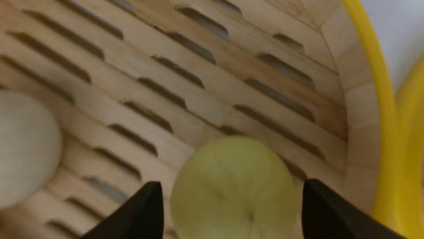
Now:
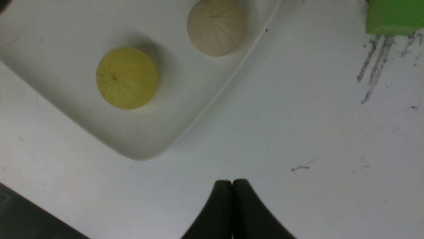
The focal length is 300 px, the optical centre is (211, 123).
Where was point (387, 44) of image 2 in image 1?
out of view
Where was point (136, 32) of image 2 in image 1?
out of view
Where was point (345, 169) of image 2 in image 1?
out of view
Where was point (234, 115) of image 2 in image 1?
out of view
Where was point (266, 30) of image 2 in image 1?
out of view
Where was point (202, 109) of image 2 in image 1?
out of view
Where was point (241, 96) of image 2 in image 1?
out of view
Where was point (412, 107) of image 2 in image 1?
out of view
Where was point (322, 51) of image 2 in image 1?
out of view
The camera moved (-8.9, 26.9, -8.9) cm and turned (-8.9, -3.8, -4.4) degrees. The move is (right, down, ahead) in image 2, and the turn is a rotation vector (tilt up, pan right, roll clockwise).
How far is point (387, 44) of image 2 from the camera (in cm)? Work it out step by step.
In image 1: out of view, so can't triangulate
Depth by eye ≈ 27.2 cm
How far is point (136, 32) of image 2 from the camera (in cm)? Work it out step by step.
In image 1: out of view, so can't triangulate
Depth by eye ≈ 29.8 cm
